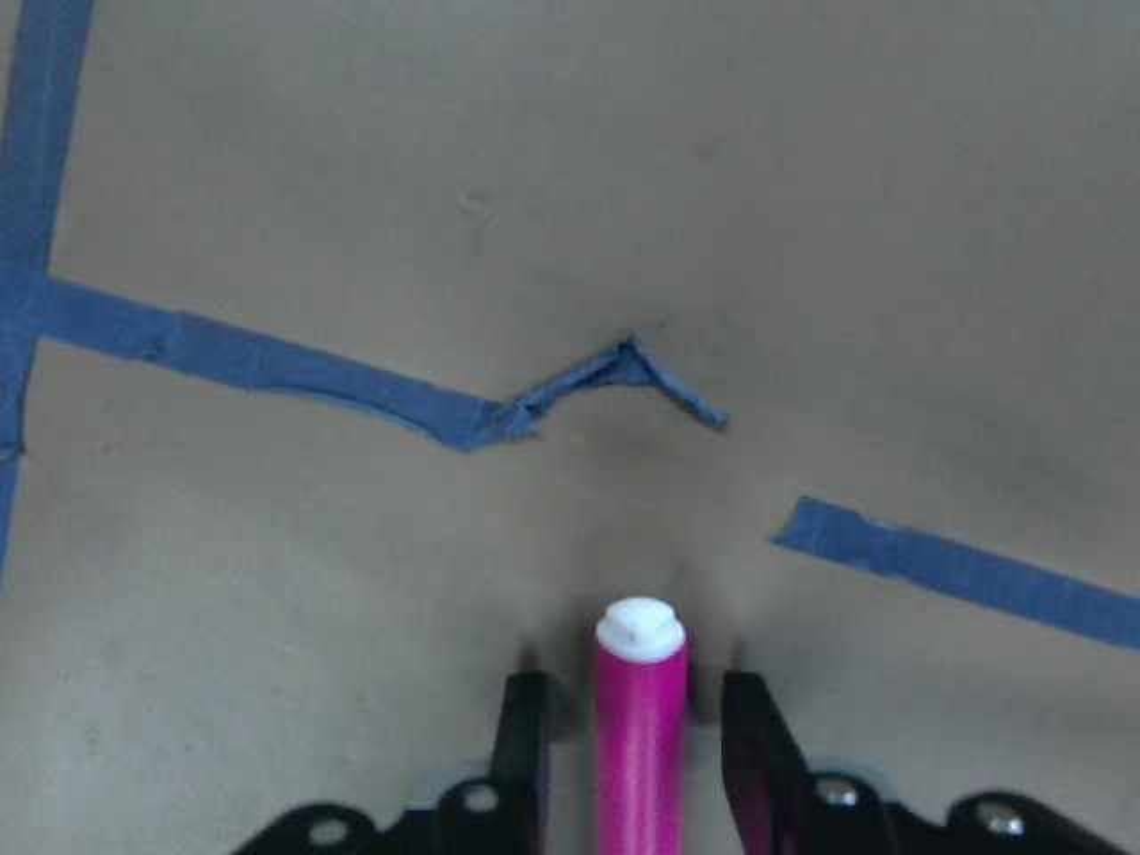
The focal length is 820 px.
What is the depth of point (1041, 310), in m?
0.140
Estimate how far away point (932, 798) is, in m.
0.162
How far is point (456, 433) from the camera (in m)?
0.141
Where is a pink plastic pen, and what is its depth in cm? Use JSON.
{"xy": [638, 649], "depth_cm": 13.8}
